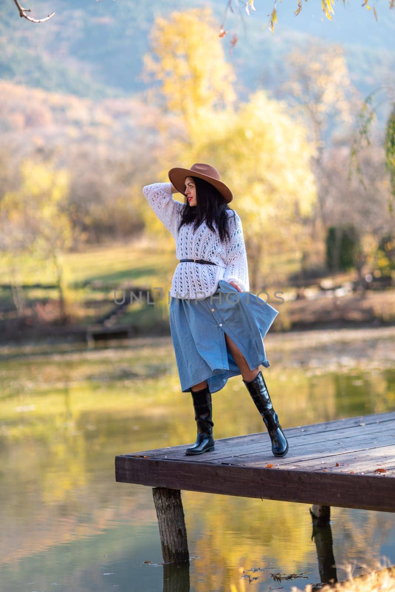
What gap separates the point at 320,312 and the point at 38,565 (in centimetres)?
1810

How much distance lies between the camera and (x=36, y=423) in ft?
35.3

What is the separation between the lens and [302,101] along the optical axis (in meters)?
35.5

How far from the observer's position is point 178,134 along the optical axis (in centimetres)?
2803

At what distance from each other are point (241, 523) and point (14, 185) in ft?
120

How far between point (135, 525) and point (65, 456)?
2802mm

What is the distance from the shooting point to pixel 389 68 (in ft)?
116

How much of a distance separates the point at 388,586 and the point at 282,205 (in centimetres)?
2014

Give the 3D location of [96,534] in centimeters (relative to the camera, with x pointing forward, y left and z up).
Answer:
(565, 70, -166)

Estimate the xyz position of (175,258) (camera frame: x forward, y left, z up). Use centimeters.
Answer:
(2406, 66, 112)

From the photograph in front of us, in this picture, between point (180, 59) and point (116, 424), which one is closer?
point (116, 424)

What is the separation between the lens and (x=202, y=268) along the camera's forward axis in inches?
183

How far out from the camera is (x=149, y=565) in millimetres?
5012

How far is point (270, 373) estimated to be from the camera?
1434 centimetres

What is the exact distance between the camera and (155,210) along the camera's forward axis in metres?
5.06

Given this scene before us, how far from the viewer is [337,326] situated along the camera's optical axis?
21.9 m

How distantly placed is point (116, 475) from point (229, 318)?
4.40ft

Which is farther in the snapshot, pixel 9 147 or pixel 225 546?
pixel 9 147

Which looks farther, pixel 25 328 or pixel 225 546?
pixel 25 328

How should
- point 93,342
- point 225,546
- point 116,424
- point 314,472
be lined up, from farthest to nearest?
point 93,342 > point 116,424 > point 225,546 > point 314,472

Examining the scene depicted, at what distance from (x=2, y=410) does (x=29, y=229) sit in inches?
620

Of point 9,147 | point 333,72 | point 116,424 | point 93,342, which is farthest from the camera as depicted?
point 9,147

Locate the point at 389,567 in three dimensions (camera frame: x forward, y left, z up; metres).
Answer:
(4.57, -1.08, -1.53)
